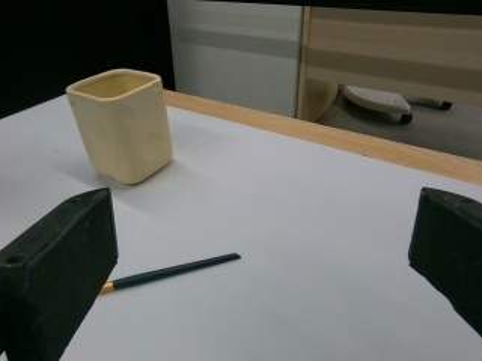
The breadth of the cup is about 0.097 metres.
